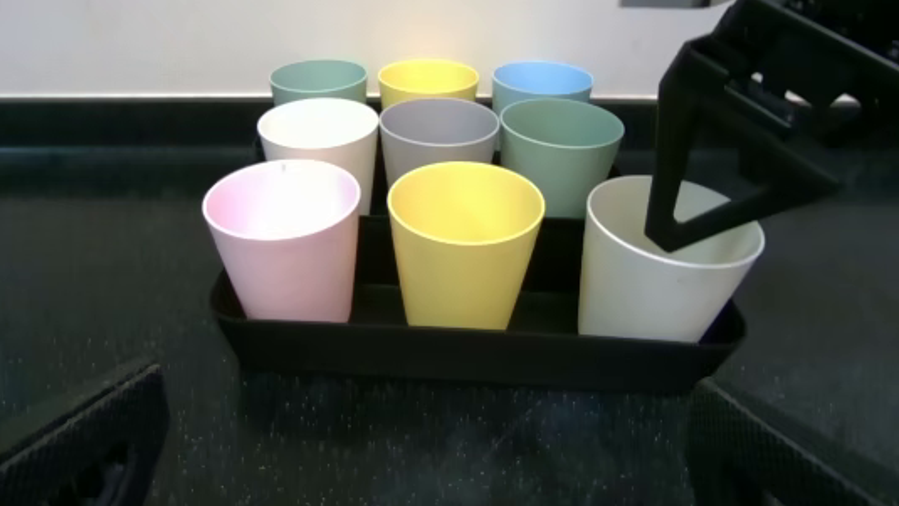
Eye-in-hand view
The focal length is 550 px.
The pink plastic cup at column 279, row 207 is approximately 6.9 centimetres in width.
Of the pair the white cup at column 656, row 293 and the pink plastic cup at column 279, row 207, the one farther out is the pink plastic cup.
The distance between the lens and the black tray at column 536, row 353 is 26.8 centimetres.
The distance from the pink plastic cup at column 279, row 207 to the white cup at column 656, row 293 is 19.9 centimetres.
